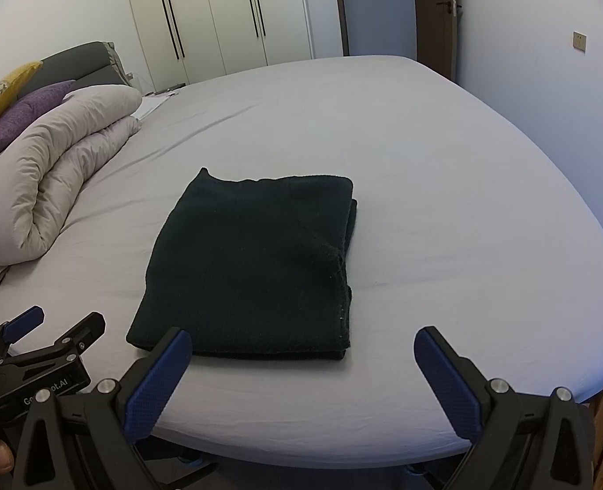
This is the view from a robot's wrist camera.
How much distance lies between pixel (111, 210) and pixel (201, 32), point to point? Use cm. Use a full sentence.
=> From pixel (111, 210) to pixel (201, 32) it is 228.4 cm.
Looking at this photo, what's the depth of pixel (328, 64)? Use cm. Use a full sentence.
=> From the lens, pixel (328, 64) is about 116.8 cm away.
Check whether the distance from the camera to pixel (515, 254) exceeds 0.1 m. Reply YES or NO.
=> YES
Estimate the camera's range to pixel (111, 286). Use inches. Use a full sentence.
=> Pixel (111, 286) lies at roughly 12.7 in from the camera.
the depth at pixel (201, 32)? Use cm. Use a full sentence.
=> Pixel (201, 32) sits 175.8 cm from the camera.
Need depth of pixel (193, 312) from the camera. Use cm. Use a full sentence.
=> The z-distance from the camera to pixel (193, 312) is 26.3 cm.
